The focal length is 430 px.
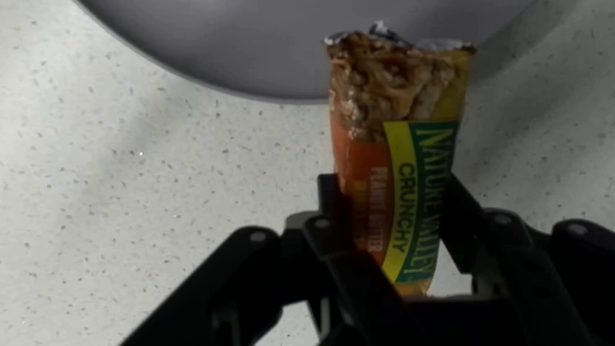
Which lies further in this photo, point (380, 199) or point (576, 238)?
point (380, 199)

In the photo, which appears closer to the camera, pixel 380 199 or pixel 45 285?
pixel 380 199

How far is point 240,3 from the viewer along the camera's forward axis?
19.8 centimetres

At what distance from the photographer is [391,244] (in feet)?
0.491

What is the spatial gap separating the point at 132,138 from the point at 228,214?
66 mm

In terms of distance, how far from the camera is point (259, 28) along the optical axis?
201 millimetres

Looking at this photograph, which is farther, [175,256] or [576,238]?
[175,256]

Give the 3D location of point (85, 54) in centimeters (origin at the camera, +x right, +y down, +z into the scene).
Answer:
(-10.9, -5.8, 21.0)

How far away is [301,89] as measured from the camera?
20.7 centimetres

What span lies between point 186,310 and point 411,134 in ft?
0.269

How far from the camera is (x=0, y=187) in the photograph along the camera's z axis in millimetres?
238

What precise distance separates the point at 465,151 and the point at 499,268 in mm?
148

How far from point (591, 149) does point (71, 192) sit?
0.286m

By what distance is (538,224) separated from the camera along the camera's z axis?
0.830 ft

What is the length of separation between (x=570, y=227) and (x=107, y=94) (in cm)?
20.8

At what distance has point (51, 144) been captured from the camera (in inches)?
9.00

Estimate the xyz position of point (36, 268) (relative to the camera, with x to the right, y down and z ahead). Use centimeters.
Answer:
(-16.1, 5.6, 25.9)

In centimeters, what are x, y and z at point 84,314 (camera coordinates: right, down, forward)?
(-13.9, 8.8, 27.4)

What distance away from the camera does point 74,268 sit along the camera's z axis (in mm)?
260

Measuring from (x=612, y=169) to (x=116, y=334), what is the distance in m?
0.312

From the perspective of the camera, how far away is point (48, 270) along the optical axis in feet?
0.853

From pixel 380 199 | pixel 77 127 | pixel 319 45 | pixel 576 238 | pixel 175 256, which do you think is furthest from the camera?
pixel 175 256

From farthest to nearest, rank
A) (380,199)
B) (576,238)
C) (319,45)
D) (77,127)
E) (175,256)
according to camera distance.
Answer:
(175,256)
(77,127)
(319,45)
(380,199)
(576,238)
